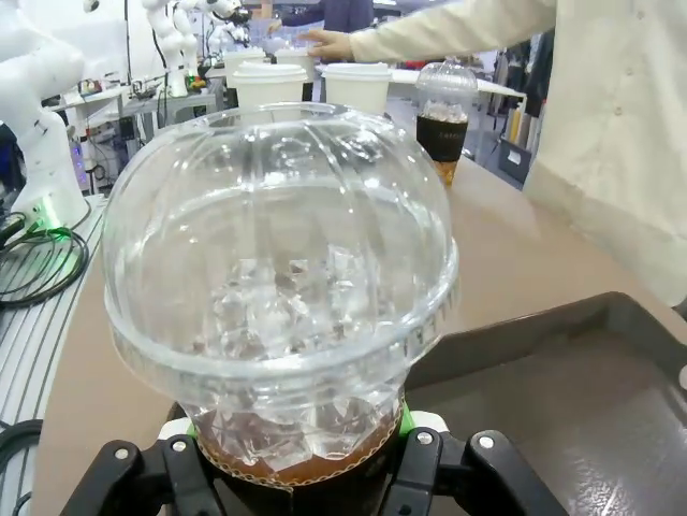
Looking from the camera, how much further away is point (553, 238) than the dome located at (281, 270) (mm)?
360

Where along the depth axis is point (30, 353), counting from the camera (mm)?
418

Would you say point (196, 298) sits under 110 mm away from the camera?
yes

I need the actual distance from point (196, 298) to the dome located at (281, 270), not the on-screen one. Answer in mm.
18

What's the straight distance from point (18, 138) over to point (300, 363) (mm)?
833

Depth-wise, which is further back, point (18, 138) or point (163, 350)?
point (18, 138)

